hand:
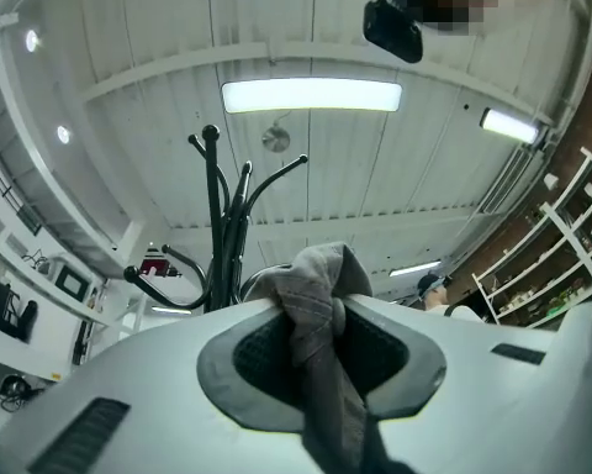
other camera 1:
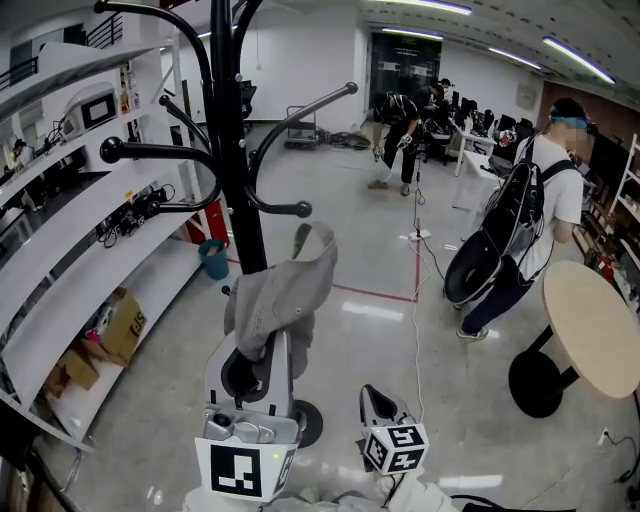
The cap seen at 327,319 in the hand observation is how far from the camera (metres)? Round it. roughly 0.1 m
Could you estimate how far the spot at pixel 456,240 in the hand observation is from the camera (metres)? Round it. roughly 3.2 m
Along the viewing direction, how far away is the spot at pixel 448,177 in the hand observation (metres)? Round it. roughly 1.9 m
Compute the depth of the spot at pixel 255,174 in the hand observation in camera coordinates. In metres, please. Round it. roughly 1.8 m
